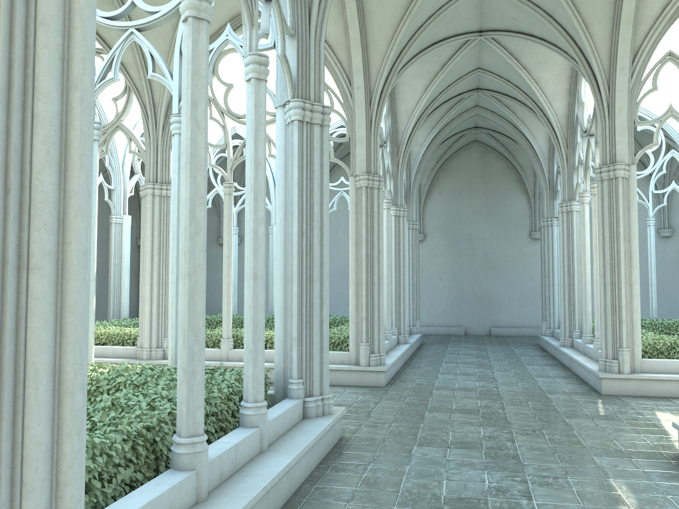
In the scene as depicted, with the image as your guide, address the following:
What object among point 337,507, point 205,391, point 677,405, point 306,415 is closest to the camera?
point 337,507

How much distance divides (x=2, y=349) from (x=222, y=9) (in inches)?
436

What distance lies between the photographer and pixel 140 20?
765cm

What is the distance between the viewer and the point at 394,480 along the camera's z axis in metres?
5.65

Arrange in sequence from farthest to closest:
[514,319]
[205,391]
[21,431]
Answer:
1. [514,319]
2. [205,391]
3. [21,431]

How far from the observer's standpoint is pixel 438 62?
14600 mm

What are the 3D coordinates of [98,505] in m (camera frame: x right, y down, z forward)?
(-1.53, 1.59, 3.74)

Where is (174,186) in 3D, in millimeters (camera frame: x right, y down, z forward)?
(-2093, -861, 7485)

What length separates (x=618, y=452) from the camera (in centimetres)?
661

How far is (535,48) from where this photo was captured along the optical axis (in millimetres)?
13991

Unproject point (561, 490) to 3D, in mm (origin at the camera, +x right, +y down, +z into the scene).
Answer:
(2033, 2160, 5394)

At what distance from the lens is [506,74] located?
608 inches

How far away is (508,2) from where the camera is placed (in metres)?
11.8

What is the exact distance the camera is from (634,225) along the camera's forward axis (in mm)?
10531

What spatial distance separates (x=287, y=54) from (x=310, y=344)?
3459 mm

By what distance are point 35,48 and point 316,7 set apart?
5.16 metres

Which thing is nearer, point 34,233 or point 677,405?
point 34,233

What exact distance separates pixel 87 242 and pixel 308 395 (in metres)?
4.65

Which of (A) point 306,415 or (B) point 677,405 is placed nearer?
(A) point 306,415

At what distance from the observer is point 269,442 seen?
5598 millimetres

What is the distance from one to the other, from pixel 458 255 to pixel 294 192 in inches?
695

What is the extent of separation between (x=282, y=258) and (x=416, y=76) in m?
9.53

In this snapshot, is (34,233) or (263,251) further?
(263,251)
